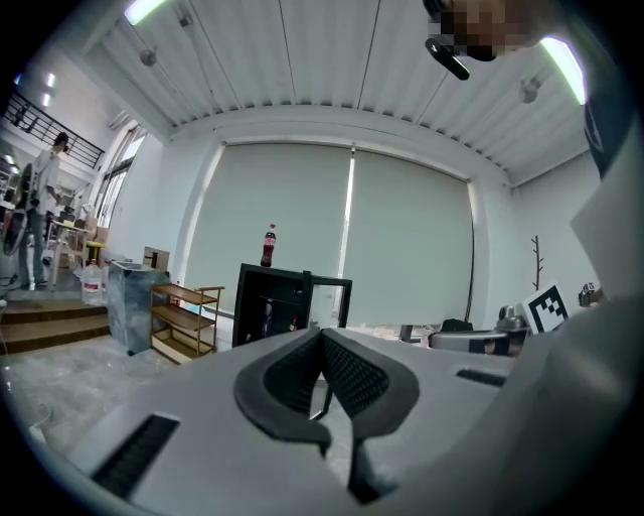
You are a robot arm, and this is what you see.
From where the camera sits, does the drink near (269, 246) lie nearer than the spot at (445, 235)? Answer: Yes
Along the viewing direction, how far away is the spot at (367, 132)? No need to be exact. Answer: 5 feet
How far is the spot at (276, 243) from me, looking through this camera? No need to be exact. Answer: 5 feet
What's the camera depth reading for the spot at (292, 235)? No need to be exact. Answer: 5 feet
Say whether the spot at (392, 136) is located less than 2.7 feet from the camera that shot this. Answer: No
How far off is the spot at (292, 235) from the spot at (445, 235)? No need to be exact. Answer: 6 feet
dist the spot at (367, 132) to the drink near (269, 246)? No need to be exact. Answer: 6 feet
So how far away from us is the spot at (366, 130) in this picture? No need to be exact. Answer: 5 feet
